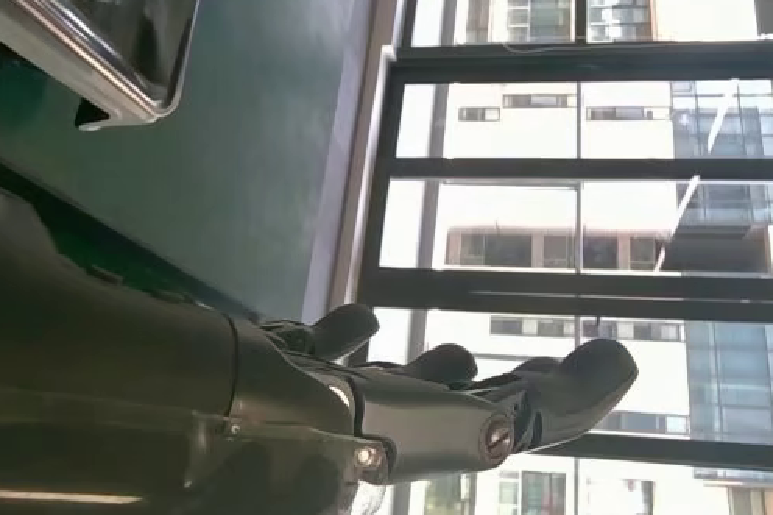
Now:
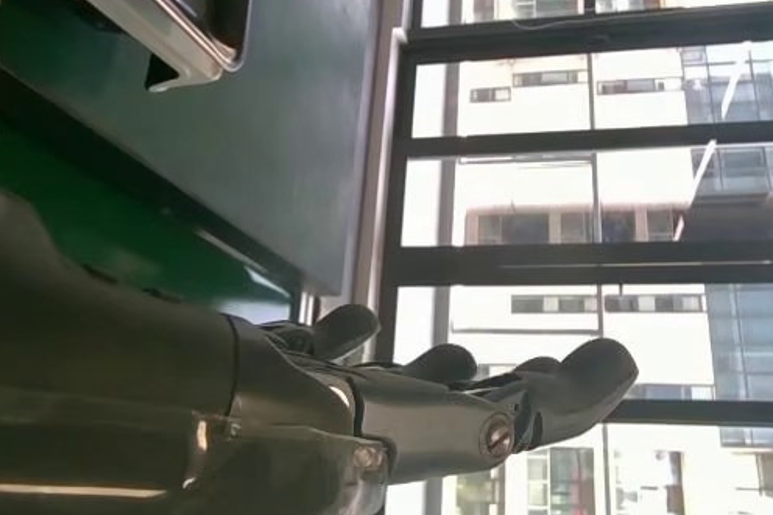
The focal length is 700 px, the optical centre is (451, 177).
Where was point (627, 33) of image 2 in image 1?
[616, 64]
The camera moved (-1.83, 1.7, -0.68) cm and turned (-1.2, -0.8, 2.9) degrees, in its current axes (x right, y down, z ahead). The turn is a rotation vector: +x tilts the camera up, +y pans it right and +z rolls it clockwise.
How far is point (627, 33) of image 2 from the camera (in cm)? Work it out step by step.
Match in image 1: (616, 64)
Lens distortion: small
Without the rotation = (616, 64) rotated by (1.2, 0.8, -2.9) degrees = (621, 40)
Disparity in y = 40 − 33 = 7 px, too small to triangulate
Estimated depth ≈ 202.6 cm
